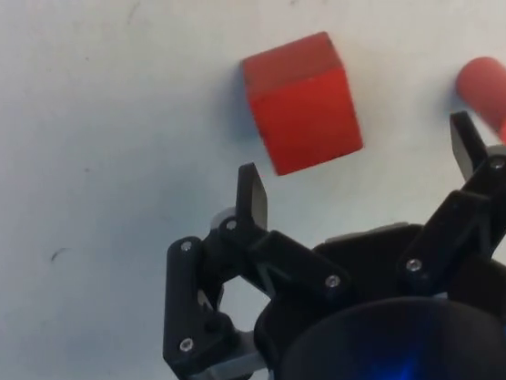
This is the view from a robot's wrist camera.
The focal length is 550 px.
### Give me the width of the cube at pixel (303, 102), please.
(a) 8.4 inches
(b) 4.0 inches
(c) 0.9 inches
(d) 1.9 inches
d

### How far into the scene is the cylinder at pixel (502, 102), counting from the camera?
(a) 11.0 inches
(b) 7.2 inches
a

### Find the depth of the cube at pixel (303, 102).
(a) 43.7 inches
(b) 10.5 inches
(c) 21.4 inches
b

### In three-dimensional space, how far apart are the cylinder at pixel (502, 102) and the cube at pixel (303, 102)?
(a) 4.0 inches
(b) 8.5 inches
a

